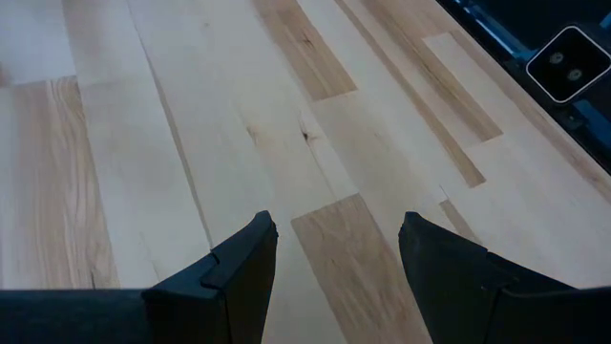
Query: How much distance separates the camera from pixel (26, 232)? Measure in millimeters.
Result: 149 millimeters
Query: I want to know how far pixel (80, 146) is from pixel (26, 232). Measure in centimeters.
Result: 5.2 centimeters
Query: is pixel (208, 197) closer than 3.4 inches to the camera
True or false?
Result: False
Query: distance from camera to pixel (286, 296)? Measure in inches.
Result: 6.0 inches
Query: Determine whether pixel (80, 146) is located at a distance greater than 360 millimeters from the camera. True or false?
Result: False
